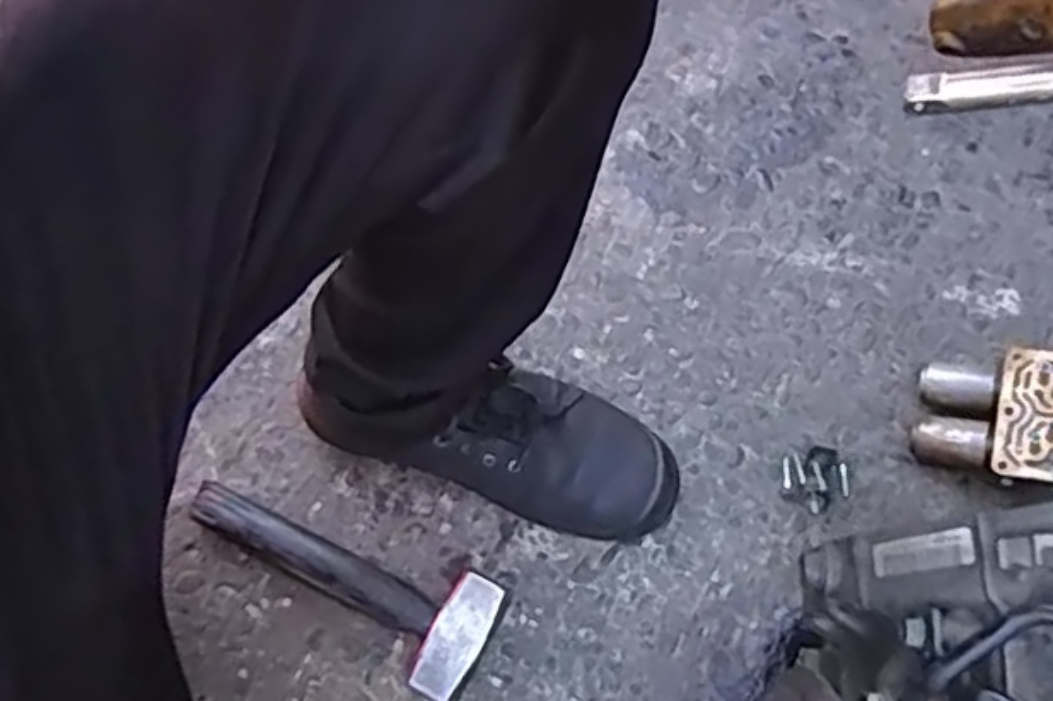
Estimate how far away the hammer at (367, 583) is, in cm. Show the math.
Edge pixels: (197, 491), (483, 653)
Physical size parallel to the image plane ~ 24.5 cm
Apparent size = sqrt((483 - 197)**2 + (653 - 491)**2) = 329 px
Focal length ~ 970 px
Distance = focal length * physical size / apparent size = 970 * 24.5 / 329 = 72.2 cm
